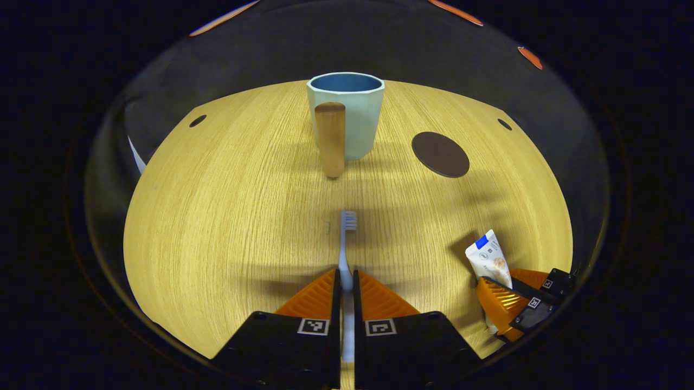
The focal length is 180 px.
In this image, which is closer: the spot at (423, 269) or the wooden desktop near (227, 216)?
spot at (423, 269)
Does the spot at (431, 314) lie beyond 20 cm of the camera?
No.
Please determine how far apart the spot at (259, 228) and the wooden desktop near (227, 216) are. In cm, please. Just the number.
5.4
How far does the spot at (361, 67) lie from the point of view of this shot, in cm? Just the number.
32.2
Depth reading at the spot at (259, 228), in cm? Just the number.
17.5
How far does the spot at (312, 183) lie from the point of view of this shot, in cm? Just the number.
20.3
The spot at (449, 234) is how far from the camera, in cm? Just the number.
17.0
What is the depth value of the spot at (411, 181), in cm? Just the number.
20.4
